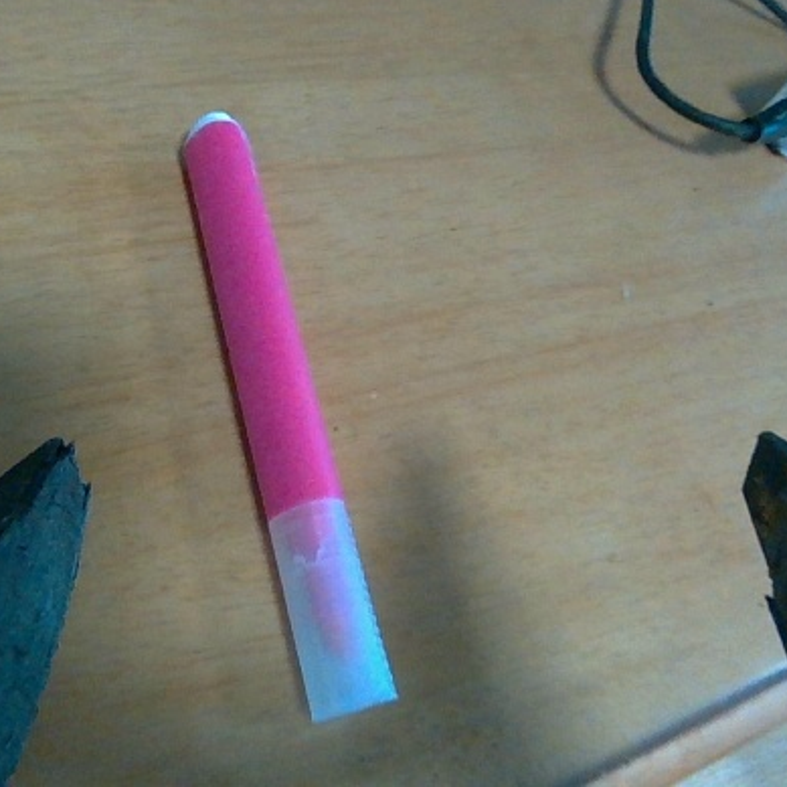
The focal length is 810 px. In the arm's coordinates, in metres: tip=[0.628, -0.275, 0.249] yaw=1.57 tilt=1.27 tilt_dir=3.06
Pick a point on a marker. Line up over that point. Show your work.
Marker: pixel (284, 415)
Going straight down, the gripper lands at: (303, 619)
Gap right in the image: about -0.007 m
Gap up in the image: about 0.035 m
Image right, in the arm's axes = (cos(yaw), sin(yaw)) = (cos(1.57), sin(1.57)) = (0.001, 1.000)
Image up, in the arm's axes = (-sin(yaw), cos(yaw)) = (-1.000, 0.001)
Move = gap right * image right + gap up * image up = -0.007 * (0.001, 1.000) + 0.035 * (-1.000, 0.001) = (-0.035, -0.007) m
Target = tip + move = (0.628, -0.275) + (-0.035, -0.007) = (0.593, -0.282) m
Distance to move = sqrt((-0.035)^2 + (-0.007)^2) = 0.036 m
Lined up before the move (within 0.02 m)? 0.036 >= 0.02, so no
